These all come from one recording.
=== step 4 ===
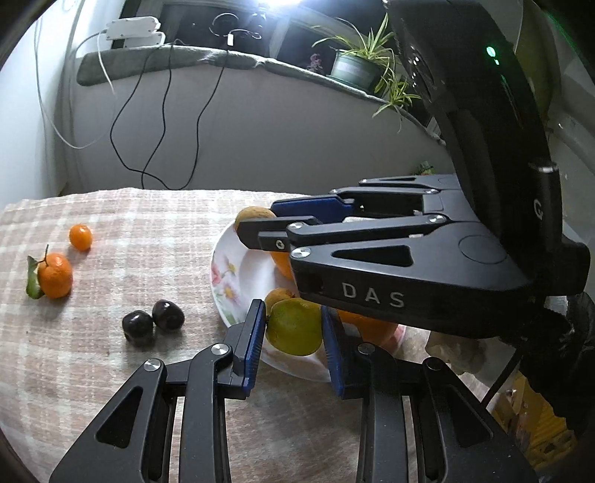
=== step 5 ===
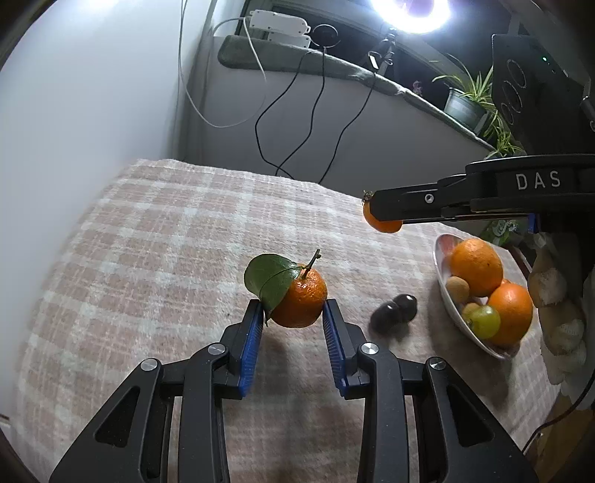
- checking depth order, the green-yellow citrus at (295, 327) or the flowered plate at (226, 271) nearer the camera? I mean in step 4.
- The green-yellow citrus.
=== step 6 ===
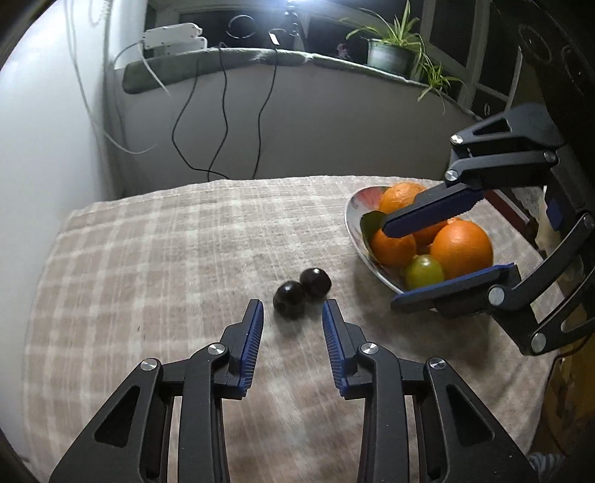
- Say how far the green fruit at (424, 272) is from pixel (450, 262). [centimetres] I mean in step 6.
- 2.7 centimetres.
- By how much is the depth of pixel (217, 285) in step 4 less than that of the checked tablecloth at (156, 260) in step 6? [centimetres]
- 3.3 centimetres.
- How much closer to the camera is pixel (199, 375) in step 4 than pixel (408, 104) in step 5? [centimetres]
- 37.4 centimetres.
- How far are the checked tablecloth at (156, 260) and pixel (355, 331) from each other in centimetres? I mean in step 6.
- 17.9 centimetres.
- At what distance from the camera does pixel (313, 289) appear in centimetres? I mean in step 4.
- 7.4 centimetres.
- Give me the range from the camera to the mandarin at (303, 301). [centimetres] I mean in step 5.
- 11.2 centimetres.
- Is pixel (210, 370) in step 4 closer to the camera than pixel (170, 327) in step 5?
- Yep.
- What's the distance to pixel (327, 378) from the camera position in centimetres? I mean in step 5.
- 12.9 centimetres.
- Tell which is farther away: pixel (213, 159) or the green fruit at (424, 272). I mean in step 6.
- Pixel (213, 159).
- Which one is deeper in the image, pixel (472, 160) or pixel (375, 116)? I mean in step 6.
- Pixel (375, 116).
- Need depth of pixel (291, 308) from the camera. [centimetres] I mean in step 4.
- 11.7 centimetres.
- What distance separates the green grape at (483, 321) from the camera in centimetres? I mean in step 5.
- 14.2 centimetres.
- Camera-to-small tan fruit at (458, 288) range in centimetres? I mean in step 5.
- 19.1 centimetres.
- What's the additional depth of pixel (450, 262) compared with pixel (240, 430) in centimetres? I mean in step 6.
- 4.8 centimetres.
